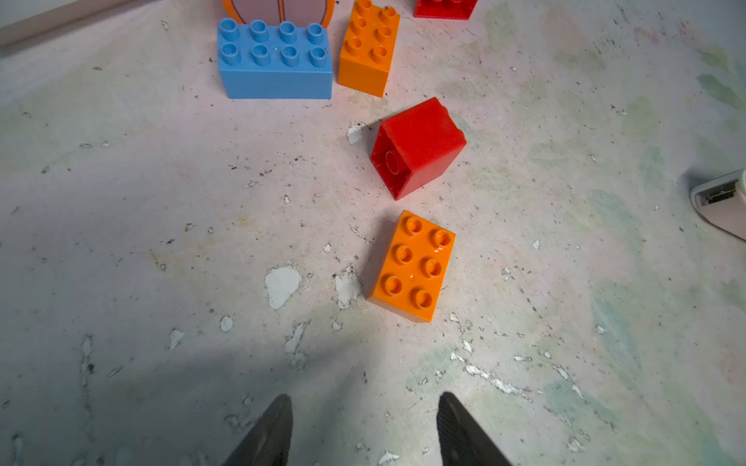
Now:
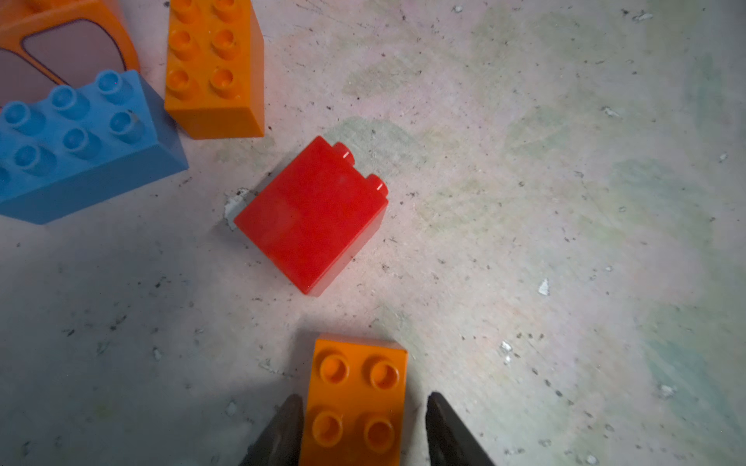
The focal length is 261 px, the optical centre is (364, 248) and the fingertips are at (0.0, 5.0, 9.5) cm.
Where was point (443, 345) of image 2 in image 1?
[468, 256]
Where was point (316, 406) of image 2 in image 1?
[399, 243]
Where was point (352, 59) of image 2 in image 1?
[445, 73]
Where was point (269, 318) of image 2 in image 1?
[362, 203]
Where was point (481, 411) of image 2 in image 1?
[484, 303]
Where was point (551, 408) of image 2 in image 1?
[528, 316]
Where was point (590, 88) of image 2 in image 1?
[585, 141]
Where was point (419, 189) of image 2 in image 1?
[471, 161]
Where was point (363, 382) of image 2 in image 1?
[429, 238]
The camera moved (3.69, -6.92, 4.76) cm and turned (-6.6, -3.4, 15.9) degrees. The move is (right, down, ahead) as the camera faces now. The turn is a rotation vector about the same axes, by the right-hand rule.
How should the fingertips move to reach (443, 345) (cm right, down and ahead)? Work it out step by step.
Same point in image 1: (468, 256)
Lens distortion: small
Without the rotation = (468, 256) rotated by (6.6, 3.4, -15.9) degrees = (481, 194)
Disparity in y = 194 - 345 = -151 px
Pixels from centre = 194 - 248 = -54 px
Depth = (focal length · move down - pixels from centre · move ahead) / disparity = (261 · (-6.92) - (-54) · 4.76) / (-151) = (-1806.12 - (-257.04)) / (-151) = -1549.08 / (-151) = 10.3 cm
Right of the camera ≈ 3.1 cm
Down from the camera ≈ 3.6 cm
Offset = (right, down, depth) - fingertips = (3.1, 3.6, 10.3) - (0.0, 5.0, 9.5) = (3.1, -1.4, 0.8) cm
Would closing now pinch that exact spot? maybe
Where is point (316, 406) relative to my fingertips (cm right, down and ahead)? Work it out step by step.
Same point in image 1: (399, 243)
Lens distortion: small
Without the rotation = (399, 243) rotated by (6.6, 3.4, -15.9) degrees = (408, 201)
Disparity in y = 201 - 406 = -205 px
Pixels from centre = 201 - 248 = -47 px
Depth = (focal length · move down - pixels from centre · move ahead) / disparity = (261 · (-6.92) - (-47) · 4.76) / (-205) = (-1806.12 - (-223.72)) / (-205) = -1582.4 / (-205) = 7.7 cm
Right of the camera ≈ -1.4 cm
Down from the camera ≈ 4.3 cm
Offset = (right, down, depth) - fingertips = (-1.4, 4.3, 7.7) - (0.0, 5.0, 9.5) = (-1.4, -0.7, -1.8) cm
Would closing now pinch that exact spot? maybe
